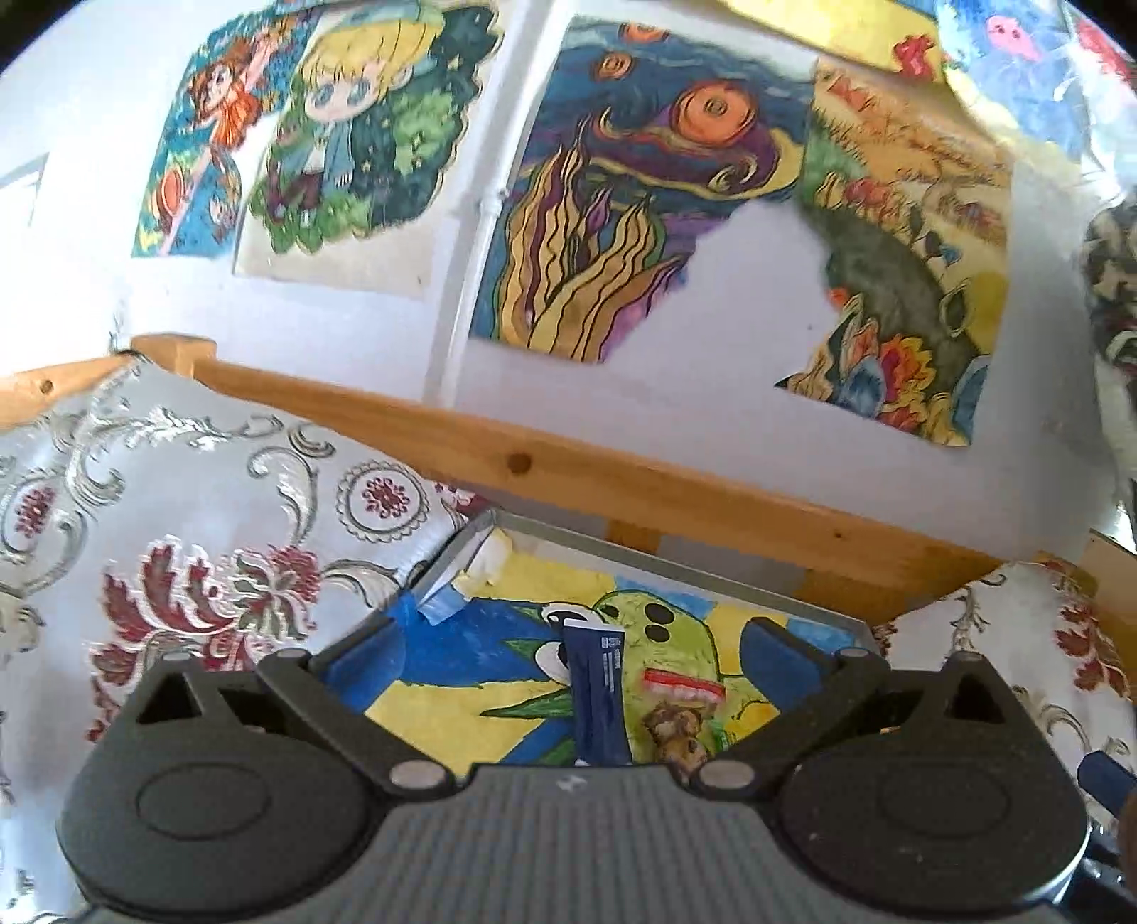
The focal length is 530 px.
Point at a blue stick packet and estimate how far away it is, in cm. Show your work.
Pixel: (594, 649)
Edges: (571, 694), (621, 691)
Apparent span = √((621 - 571)² + (694 - 691)²) = 50 px
Actual span ≈ 3.2 cm
Depth = focal length × actual span / apparent span = 530 × 3.2 / 50 = 33.9 cm
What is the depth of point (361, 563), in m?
0.32
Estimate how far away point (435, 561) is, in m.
0.37
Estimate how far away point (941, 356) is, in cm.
43.1
